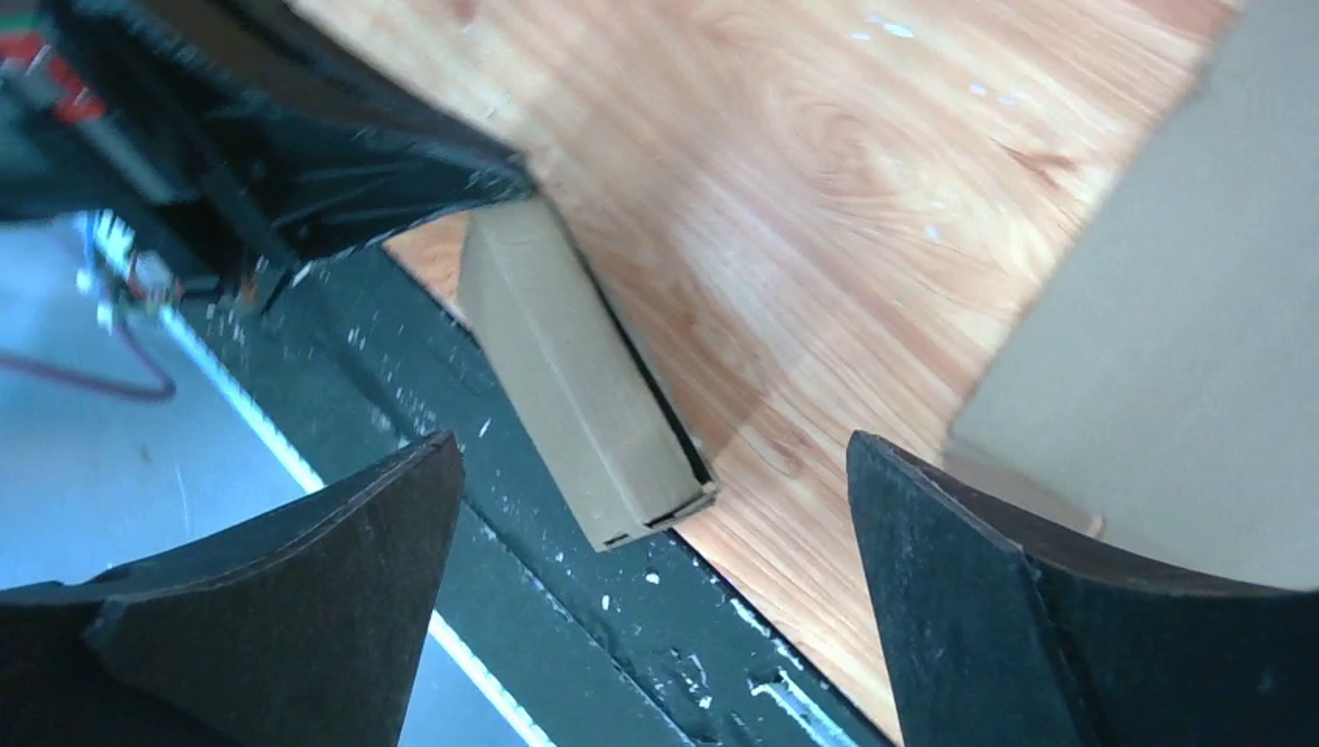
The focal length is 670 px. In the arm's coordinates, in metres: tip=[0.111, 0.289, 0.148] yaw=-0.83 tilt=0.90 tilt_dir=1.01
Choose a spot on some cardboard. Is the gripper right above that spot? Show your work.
Cardboard: at (629, 467)
Where the gripper would land: (749, 405)
Offset right in the picture ≈ -0.024 m
Offset up in the picture ≈ -0.016 m
Picture right, in the arm's axes = (cos(yaw), sin(yaw)) = (cos(-0.83), sin(-0.83)) = (0.675, -0.738)
Picture up, in the arm's axes = (-sin(yaw), cos(yaw)) = (0.738, 0.675)
Move = offset right × picture right + offset up × picture up = -0.024 × (0.675, -0.738) + (-0.016) × (0.738, 0.675) = (-0.028, 0.007) m
Goal = tip + move = (0.111, 0.289) + (-0.028, 0.007) = (0.083, 0.296) m
Length of the move = √((-0.028)² + 0.007²) = 0.029 m
Lined up (within 0.02 m)? 0.029 ≥ 0.02, so no
